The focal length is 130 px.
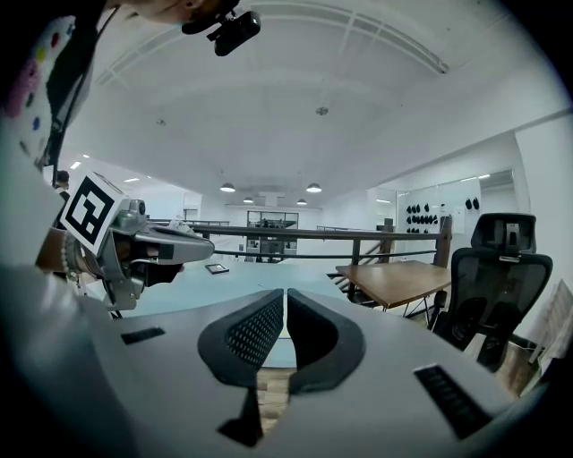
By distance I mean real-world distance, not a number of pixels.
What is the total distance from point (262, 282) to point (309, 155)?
4.157 metres

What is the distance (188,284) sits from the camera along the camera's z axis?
0.554 m

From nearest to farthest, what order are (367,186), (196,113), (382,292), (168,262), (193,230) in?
(168,262)
(382,292)
(193,230)
(196,113)
(367,186)

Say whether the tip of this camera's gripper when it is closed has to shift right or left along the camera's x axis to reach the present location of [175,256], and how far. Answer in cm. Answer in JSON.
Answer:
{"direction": "left", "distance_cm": 11.4}

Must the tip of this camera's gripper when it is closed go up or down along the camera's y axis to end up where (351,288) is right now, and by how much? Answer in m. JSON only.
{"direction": "down", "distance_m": 0.542}

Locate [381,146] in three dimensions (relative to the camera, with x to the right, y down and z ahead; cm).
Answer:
(209.3, -177.5, 236.9)

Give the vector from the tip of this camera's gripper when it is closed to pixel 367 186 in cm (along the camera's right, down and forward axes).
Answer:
(204.5, -106.4, 296.0)

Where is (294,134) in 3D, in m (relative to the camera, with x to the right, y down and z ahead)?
(0.168, -2.302, 3.002)

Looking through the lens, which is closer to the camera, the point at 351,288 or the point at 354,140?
the point at 351,288

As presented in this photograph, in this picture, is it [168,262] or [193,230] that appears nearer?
[168,262]

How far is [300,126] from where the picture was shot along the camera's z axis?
9.014 ft

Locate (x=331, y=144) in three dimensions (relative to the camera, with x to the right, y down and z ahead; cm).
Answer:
(125.3, -231.7, 337.6)

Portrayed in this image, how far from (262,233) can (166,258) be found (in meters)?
1.014

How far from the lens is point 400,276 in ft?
2.444

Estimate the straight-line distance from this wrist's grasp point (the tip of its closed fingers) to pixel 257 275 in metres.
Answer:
0.718

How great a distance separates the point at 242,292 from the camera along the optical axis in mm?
559

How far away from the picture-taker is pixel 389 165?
88.69 inches

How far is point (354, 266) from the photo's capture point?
3.498 feet

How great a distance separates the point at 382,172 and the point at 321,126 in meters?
1.767

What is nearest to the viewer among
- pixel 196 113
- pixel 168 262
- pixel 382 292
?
pixel 168 262

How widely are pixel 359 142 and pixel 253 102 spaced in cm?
281.9

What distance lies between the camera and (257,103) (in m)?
2.062

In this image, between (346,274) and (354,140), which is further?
(354,140)

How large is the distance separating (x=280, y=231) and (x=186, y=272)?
2.473 ft

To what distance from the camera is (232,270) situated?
80.6 centimetres

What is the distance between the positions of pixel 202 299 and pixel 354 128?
4040 millimetres

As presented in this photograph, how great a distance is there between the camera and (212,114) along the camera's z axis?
6.925 ft
